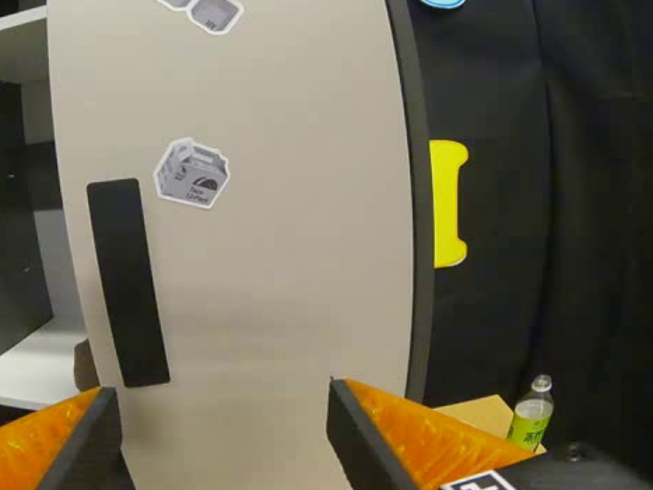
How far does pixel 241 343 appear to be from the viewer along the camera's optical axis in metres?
0.342

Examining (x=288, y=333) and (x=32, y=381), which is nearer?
(x=288, y=333)

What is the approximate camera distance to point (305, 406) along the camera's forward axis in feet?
1.211

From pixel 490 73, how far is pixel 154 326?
1.024 metres

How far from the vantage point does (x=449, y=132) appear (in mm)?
1004

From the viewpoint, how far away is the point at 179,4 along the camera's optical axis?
0.888 feet

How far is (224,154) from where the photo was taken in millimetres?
305

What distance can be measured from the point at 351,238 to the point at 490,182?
82.9cm

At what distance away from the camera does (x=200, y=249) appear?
0.317 metres

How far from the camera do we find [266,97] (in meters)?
0.303

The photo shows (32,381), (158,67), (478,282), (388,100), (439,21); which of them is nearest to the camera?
(158,67)

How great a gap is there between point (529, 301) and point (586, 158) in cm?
45.5

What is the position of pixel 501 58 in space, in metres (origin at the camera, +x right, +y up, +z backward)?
(0.475, 0.503, -0.993)

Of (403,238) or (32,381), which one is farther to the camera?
(32,381)

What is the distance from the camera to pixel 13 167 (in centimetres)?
52.7

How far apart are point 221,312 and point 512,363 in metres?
1.147

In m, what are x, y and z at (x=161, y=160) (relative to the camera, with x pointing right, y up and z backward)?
(-0.115, 0.067, -0.295)
